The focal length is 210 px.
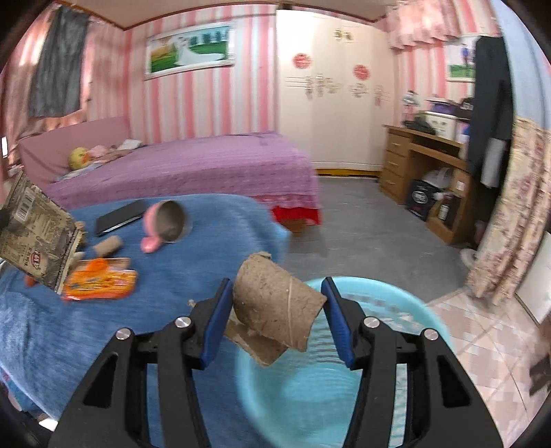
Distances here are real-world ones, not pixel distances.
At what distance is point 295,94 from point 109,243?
7.687 feet

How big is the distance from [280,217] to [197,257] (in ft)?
2.855

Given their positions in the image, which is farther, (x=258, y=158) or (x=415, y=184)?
(x=415, y=184)

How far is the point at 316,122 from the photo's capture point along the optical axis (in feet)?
7.260

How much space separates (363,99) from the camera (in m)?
2.098

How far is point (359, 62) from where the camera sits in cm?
186.3

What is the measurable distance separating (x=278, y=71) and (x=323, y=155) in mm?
1150

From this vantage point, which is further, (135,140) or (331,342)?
(135,140)

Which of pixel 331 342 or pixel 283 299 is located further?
pixel 331 342

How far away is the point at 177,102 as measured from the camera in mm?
2369

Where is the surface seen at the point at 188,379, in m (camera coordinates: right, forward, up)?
(-0.027, 0.048, -0.046)

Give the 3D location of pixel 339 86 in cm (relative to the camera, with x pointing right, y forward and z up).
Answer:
(74.0, 201.5, 163.3)

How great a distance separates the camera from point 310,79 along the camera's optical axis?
6.414ft

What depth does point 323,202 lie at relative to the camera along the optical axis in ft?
5.963

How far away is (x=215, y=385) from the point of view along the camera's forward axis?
0.497ft

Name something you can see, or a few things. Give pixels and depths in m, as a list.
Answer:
- cardboard tube (275, 310): 0.100 m

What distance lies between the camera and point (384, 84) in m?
2.003

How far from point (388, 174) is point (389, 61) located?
5.453 ft
